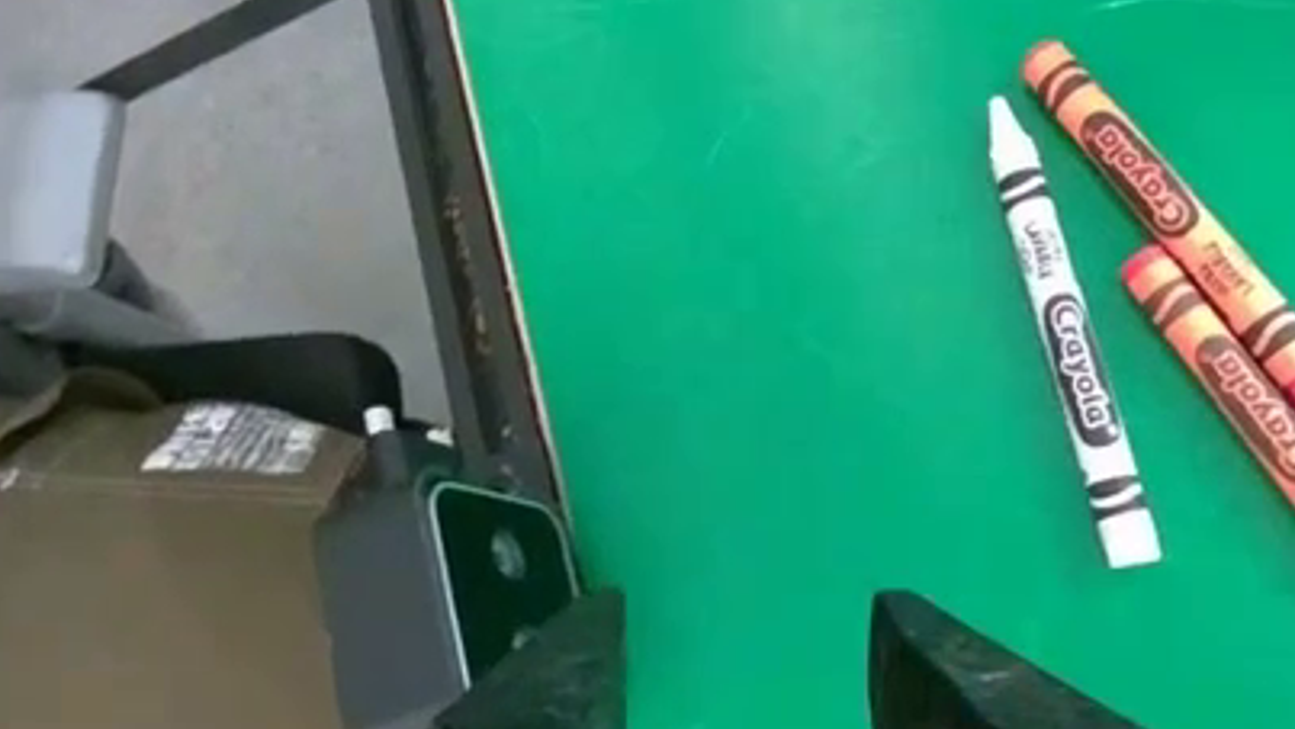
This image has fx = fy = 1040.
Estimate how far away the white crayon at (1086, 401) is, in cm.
19.7
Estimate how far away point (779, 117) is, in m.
0.218
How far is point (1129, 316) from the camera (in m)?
0.186
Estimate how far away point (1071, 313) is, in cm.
18.7
